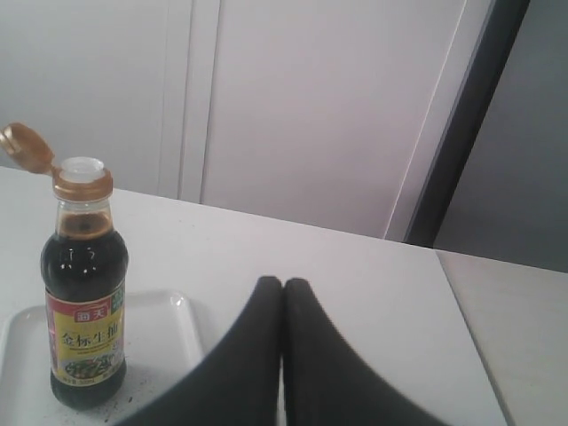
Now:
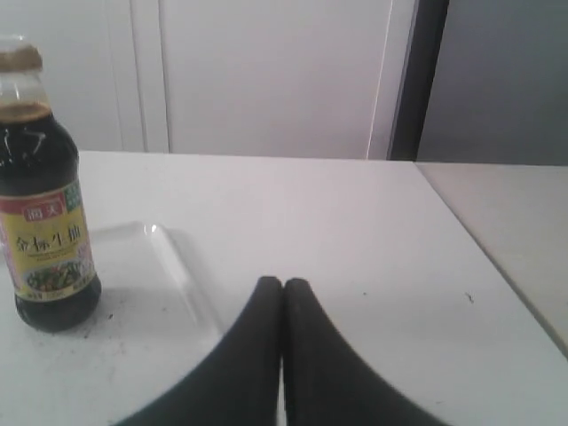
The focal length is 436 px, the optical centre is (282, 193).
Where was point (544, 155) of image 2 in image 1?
[564, 251]
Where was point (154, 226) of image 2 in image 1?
[180, 300]
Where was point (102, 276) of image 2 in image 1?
[128, 352]
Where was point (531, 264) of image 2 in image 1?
[531, 398]
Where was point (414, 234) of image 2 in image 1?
[424, 343]
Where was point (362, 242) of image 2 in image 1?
[373, 346]
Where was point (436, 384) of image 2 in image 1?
out of view
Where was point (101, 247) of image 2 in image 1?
[129, 313]
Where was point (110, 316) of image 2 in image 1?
[130, 399]
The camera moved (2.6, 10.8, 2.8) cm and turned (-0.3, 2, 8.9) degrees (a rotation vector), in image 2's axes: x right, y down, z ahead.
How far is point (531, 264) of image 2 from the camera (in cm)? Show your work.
Same point in image 1: (531, 398)
Lens distortion: small
Corrected for the turn = (531, 398) rotated by (0.3, -2, -8.9) degrees = (538, 352)
Disparity in y = 352 - 264 = 88 px
Pixels from centre = 352 - 193 = 159 px
Depth = (focal length * move down - pixels from centre * move ahead) / disparity = (436 * 10.8 - 159 * 2.8) / 88 = (4708.8 - 445.2) / 88 = 4263.6 / 88 = 48.5 cm
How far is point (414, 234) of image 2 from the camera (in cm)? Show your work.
Same point in image 1: (424, 343)
Lens distortion: small
Corrected for the turn = (424, 343) rotated by (0.3, -2, -8.9) degrees = (428, 316)
Disparity in y = 316 - 234 = 82 px
Pixels from centre = 316 - 193 = 123 px
Depth = (focal length * move down - pixels from centre * move ahead) / disparity = (436 * 10.8 - 123 * 2.8) / 82 = (4708.8 - 344.4) / 82 = 4364.4 / 82 = 53.2 cm
